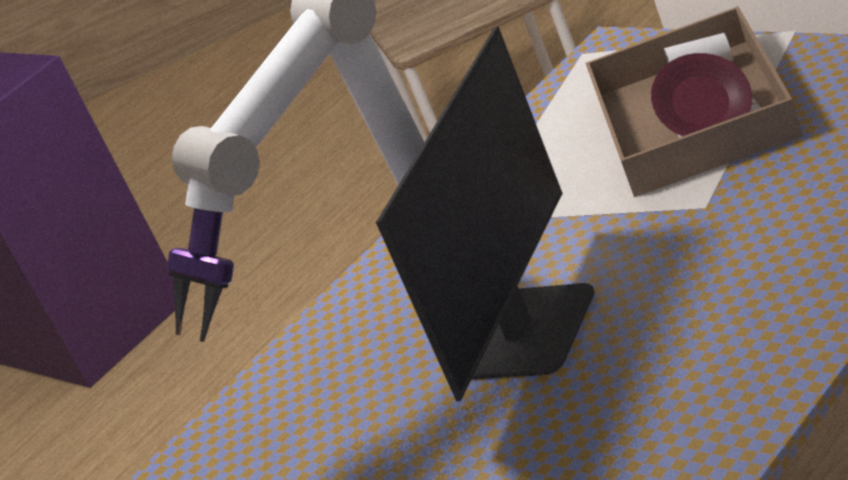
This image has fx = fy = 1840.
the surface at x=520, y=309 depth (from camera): 2.88 m
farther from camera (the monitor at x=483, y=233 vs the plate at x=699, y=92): the plate
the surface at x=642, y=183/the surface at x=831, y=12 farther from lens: the surface at x=831, y=12
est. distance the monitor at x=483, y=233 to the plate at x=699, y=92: 0.64 m
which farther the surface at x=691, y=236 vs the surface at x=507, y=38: the surface at x=507, y=38
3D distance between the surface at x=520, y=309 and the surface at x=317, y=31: 0.54 m
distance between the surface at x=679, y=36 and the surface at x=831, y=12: 0.37 m
